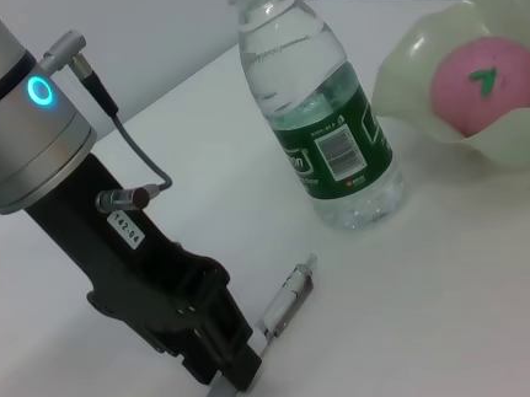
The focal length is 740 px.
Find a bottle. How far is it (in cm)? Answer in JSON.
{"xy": [320, 113], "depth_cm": 41.9}
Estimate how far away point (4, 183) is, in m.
0.311
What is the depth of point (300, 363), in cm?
38.8
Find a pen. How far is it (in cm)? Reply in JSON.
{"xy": [277, 310], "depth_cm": 42.0}
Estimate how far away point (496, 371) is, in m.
0.324
